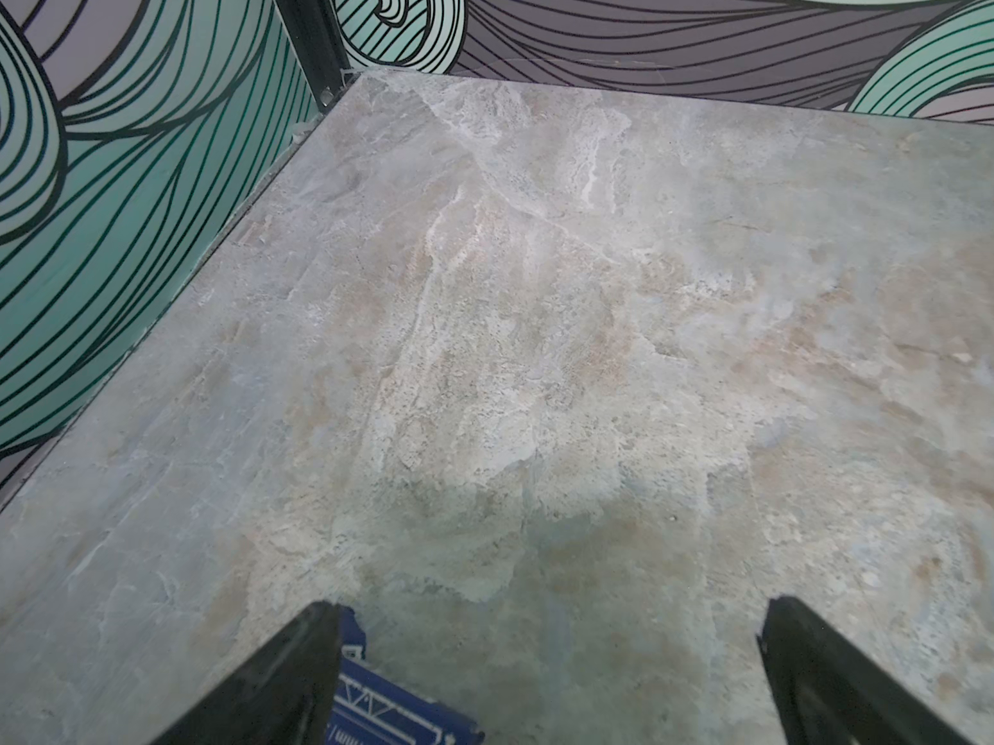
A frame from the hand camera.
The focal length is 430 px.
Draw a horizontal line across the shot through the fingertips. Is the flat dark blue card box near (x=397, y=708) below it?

Yes.

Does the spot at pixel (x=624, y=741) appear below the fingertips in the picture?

Yes.

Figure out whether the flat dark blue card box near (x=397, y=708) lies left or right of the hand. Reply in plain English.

To bring the tool in line with the flat dark blue card box near (x=397, y=708), nudge it left.

